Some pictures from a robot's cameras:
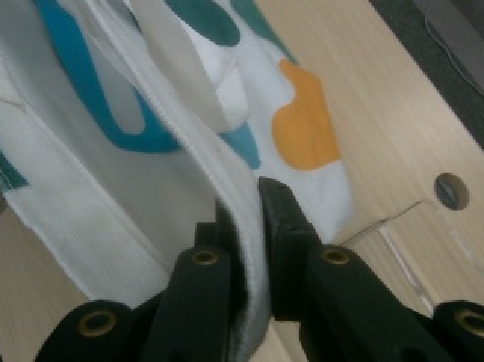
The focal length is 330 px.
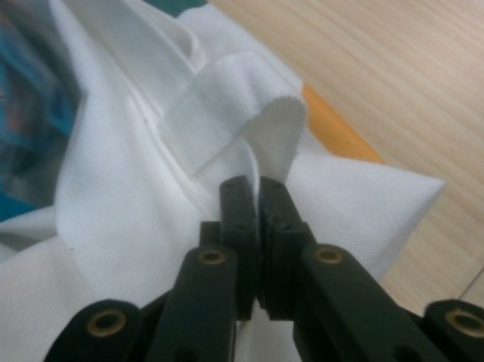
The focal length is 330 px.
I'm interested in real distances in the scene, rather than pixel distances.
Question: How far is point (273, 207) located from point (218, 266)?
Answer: Roughly 0.027 m

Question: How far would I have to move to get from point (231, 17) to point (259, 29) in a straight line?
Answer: Roughly 0.020 m

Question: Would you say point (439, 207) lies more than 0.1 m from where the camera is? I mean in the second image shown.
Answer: Yep

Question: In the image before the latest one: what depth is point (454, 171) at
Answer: Roughly 0.440 m

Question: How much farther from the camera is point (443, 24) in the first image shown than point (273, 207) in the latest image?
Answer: 1.377 m

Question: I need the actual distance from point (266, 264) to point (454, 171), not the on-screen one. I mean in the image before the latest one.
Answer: Roughly 0.446 m

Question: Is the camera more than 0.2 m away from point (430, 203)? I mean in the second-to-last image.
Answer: Yep

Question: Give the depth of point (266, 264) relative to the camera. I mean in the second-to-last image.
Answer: Roughly 0.083 m

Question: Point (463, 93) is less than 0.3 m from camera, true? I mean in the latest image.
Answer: Yep

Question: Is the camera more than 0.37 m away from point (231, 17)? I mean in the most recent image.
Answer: Nope

